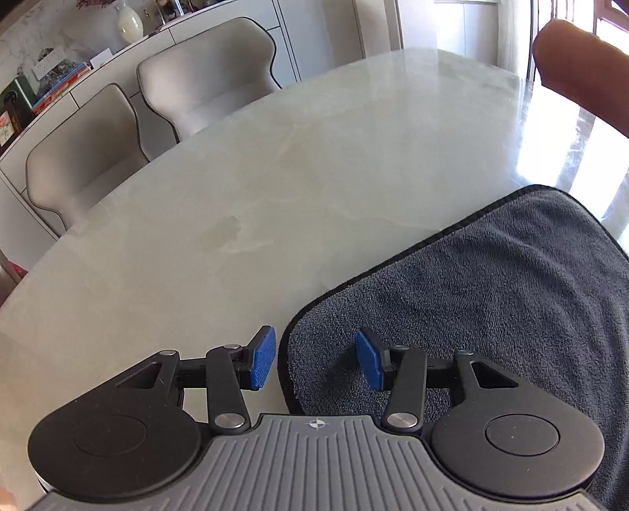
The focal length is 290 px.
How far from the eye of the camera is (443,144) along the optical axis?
0.851 feet

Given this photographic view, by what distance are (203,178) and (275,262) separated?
168 mm

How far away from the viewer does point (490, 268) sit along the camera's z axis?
169mm

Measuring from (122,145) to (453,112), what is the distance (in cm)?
87.1

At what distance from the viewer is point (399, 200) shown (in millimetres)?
227

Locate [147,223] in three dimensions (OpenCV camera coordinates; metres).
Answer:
(-0.189, -0.050, 0.290)

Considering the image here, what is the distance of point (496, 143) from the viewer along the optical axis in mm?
247

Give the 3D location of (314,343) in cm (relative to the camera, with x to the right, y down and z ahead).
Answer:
(-0.1, 4.5, 16.9)

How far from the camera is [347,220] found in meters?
0.23

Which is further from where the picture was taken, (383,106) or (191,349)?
(383,106)

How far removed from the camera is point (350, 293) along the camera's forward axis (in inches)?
7.16

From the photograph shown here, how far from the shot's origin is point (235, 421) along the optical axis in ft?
0.20

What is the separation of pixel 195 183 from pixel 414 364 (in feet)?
1.01

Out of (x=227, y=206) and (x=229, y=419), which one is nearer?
(x=229, y=419)

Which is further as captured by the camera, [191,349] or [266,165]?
[266,165]

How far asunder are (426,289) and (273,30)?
120.9cm

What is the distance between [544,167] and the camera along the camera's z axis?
8.51 inches
